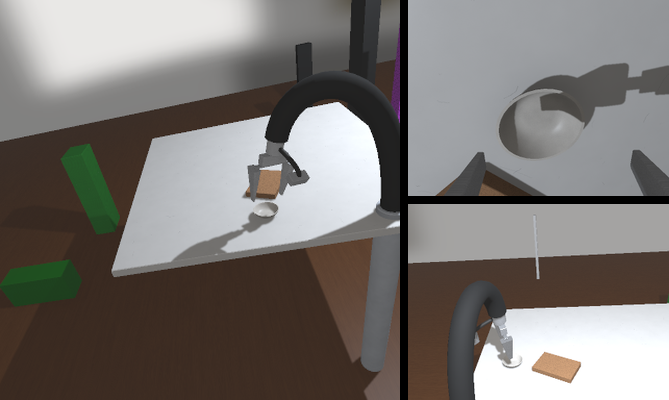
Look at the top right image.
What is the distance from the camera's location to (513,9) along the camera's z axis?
17.1 centimetres

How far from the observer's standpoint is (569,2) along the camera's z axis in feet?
0.576

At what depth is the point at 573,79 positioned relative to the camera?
0.705ft

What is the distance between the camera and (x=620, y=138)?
0.272 metres

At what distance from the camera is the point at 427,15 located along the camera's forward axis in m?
0.163

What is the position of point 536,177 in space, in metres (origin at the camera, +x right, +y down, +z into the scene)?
(-0.002, 0.102, 0.282)

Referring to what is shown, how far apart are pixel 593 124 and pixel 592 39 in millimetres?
101

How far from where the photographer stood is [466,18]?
16.8cm

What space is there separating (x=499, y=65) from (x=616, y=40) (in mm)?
111

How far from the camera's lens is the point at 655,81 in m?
0.234

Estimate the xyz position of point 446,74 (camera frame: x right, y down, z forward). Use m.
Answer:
(-0.081, -0.021, 0.190)

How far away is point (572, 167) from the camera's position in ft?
0.931

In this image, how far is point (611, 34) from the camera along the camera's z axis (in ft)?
0.646

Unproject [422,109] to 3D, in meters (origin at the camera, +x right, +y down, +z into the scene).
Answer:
(-0.109, 0.010, 0.203)
